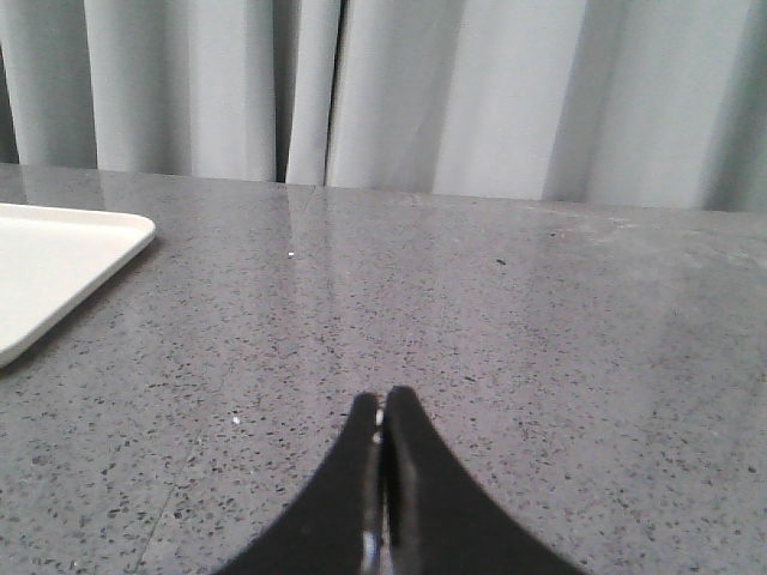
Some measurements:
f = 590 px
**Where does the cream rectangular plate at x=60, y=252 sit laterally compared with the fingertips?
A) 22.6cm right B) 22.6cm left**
B

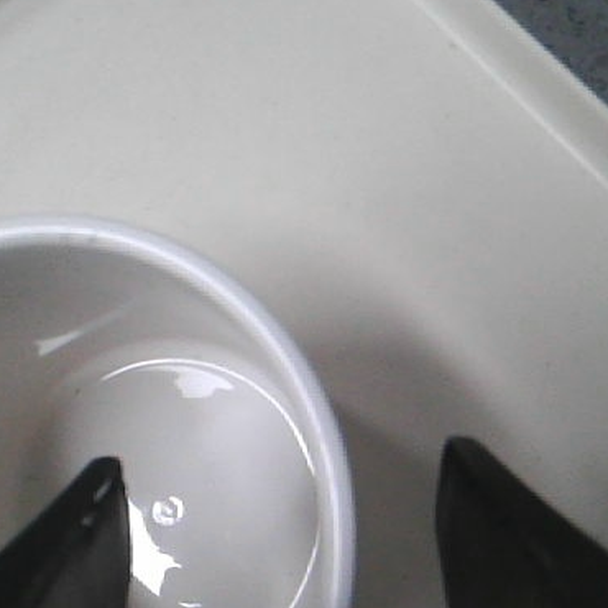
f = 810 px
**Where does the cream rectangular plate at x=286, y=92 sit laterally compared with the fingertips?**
0.1cm left.

